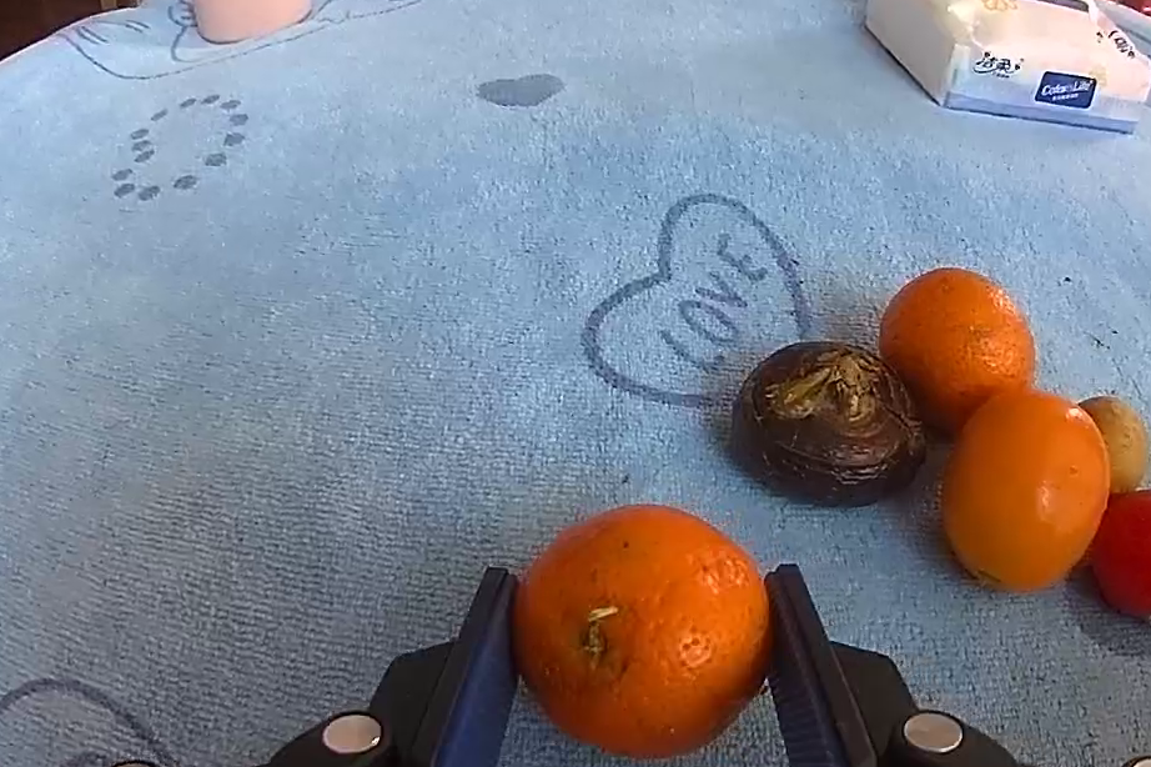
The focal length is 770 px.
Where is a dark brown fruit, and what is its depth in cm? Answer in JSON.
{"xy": [825, 420], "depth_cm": 14.9}
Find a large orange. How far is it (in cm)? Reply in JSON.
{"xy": [638, 623], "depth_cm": 9.7}
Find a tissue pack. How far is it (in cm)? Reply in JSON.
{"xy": [985, 43], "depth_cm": 27.4}
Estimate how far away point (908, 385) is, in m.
0.164
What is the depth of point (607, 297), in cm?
19.5
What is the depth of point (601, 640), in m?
0.097
